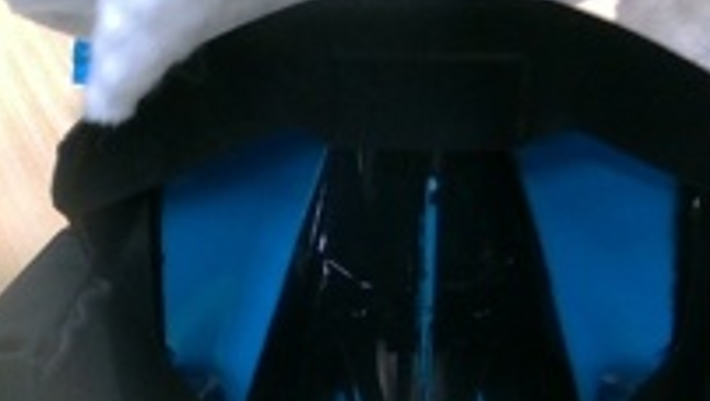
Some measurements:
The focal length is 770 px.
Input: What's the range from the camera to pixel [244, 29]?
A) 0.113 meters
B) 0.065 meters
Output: B
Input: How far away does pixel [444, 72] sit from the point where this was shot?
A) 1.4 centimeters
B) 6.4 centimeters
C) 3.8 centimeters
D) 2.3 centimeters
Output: B
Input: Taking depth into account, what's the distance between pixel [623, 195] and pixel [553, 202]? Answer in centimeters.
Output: 0.7 centimeters
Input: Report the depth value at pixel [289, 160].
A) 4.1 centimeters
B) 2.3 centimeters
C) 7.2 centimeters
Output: C
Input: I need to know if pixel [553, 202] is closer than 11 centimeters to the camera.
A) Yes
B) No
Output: A
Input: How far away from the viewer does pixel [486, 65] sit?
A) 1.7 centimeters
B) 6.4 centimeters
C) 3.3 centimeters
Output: B
